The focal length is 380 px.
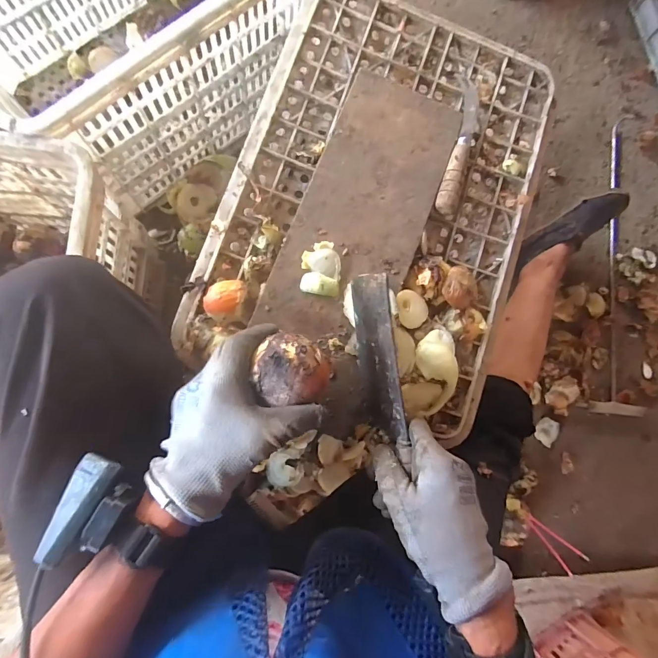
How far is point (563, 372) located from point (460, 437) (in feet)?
1.408

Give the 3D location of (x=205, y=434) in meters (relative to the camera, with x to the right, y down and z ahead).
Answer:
(-0.091, 0.078, 0.283)

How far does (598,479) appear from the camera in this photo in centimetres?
72.5

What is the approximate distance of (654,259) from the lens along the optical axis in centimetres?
78.6

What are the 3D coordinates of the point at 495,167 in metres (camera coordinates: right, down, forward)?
(0.203, -0.197, 0.466)

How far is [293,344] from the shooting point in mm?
308

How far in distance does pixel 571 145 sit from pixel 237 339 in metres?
0.854

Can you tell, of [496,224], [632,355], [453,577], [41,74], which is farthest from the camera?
[632,355]

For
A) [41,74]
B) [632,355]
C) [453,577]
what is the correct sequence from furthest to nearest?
[632,355] → [41,74] → [453,577]

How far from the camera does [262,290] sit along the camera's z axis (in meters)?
0.402

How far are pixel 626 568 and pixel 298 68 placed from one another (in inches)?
39.06

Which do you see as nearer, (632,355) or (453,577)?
(453,577)

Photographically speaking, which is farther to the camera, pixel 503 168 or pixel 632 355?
pixel 632 355

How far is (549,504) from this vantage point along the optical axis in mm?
706

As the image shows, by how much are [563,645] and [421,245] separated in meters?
0.715

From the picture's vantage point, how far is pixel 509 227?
1.496 feet

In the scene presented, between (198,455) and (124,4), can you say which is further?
(124,4)

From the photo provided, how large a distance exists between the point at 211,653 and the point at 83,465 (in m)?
0.154

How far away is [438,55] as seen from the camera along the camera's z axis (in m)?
0.470

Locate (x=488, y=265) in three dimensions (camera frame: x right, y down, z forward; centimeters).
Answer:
(18.7, -7.5, 44.9)

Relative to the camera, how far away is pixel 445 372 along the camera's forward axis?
387 mm

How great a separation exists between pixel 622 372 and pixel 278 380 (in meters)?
0.777

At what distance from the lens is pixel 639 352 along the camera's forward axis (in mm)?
758
